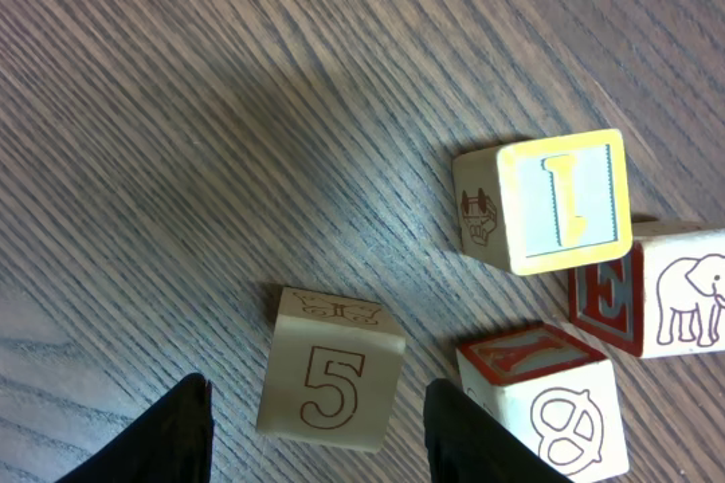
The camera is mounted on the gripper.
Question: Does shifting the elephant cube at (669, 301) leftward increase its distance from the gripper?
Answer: No

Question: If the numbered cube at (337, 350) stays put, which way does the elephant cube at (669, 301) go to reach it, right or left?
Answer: left

